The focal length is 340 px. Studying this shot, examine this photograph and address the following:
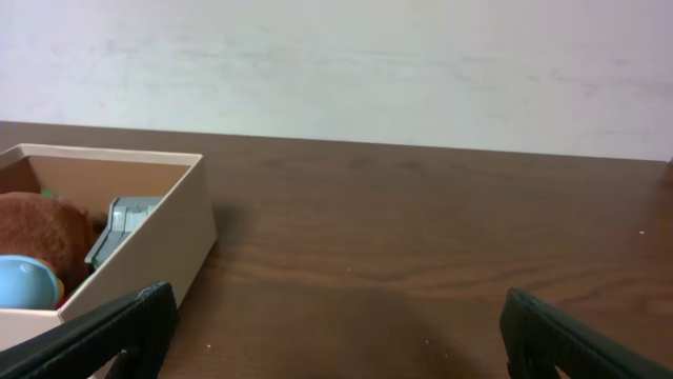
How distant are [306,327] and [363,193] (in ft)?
0.730

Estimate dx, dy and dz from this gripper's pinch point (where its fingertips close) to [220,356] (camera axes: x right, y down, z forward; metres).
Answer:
(-0.086, 0.094, 0.164)

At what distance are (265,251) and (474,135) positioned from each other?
1.363 feet

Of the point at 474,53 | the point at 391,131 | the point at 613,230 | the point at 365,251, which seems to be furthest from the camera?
the point at 391,131

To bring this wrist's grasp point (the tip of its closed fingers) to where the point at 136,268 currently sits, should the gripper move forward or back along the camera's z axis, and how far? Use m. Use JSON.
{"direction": "forward", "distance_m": 0.129}

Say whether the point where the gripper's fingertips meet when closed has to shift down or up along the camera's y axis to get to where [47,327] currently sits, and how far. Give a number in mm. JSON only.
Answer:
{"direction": "down", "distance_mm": 34}

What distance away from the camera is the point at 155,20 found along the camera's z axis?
52.6 centimetres

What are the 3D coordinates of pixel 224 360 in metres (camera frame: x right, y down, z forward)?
(-0.082, 0.130, 0.256)

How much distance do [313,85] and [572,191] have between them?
42.2 cm

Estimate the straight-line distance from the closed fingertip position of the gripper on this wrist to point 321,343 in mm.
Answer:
198

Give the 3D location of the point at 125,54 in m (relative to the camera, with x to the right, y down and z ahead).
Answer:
(-0.342, -0.220, 0.556)

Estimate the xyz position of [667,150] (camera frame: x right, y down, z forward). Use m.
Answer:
(0.567, -0.065, 0.575)

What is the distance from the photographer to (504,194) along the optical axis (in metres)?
0.477

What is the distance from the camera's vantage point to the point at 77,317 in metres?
0.174

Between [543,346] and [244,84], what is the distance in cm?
56.7

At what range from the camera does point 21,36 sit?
21.89 inches

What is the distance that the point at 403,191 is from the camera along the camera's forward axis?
0.476 meters

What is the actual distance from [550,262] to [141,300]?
397mm

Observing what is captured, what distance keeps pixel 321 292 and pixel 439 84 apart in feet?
1.285

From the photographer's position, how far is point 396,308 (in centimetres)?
30.3

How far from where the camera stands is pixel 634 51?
19.89 inches

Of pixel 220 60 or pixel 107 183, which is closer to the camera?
pixel 107 183

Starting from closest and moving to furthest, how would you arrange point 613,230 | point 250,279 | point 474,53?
point 250,279 → point 613,230 → point 474,53

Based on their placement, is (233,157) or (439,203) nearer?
(439,203)

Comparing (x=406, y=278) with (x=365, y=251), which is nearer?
(x=406, y=278)

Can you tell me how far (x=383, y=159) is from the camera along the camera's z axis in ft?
1.830

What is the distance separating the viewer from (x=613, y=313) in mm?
306
